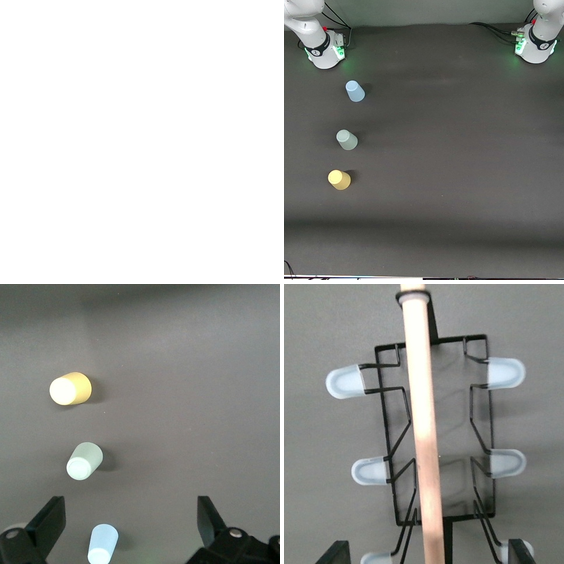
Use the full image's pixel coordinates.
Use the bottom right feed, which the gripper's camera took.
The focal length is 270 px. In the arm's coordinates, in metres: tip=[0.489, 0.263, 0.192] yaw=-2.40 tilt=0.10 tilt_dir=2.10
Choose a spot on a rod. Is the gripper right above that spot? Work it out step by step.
Rod: pixel (424, 445)
Where the gripper would land: (431, 546)
Offset right in the image: about -0.002 m
Offset up in the image: about 0.067 m
Image right, in the arm's axes = (cos(yaw), sin(yaw)) = (cos(-2.40), sin(-2.40)) = (-0.737, -0.675)
Image up, in the arm's axes = (-sin(yaw), cos(yaw)) = (0.675, -0.737)
Move = offset right * image right + offset up * image up = -0.002 * (-0.737, -0.675) + 0.067 * (0.675, -0.737) = (0.047, -0.048) m
New position = tip + move = (0.489, 0.263) + (0.047, -0.048) = (0.536, 0.215) m
Distance to move = sqrt(0.047^2 + (-0.048)^2) = 0.067 m
Lined up (within 0.02 m)? 0.067 >= 0.02, so no
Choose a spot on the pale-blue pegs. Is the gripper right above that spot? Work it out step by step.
Pale-blue pegs: pixel (504, 463)
Where the gripper would land: (431, 546)
Offset right in the image: about 0.052 m
Offset up in the image: about 0.048 m
Image right, in the arm's axes = (cos(yaw), sin(yaw)) = (cos(-2.40), sin(-2.40)) = (-0.737, -0.675)
Image up, in the arm's axes = (-sin(yaw), cos(yaw)) = (0.675, -0.737)
Move = offset right * image right + offset up * image up = 0.052 * (-0.737, -0.675) + 0.048 * (0.675, -0.737) = (-0.006, -0.070) m
New position = tip + move = (0.489, 0.263) + (-0.006, -0.070) = (0.483, 0.193) m
Distance to move = sqrt((-0.006)^2 + (-0.070)^2) = 0.070 m
Lined up (within 0.02 m)? 0.070 >= 0.02, so no
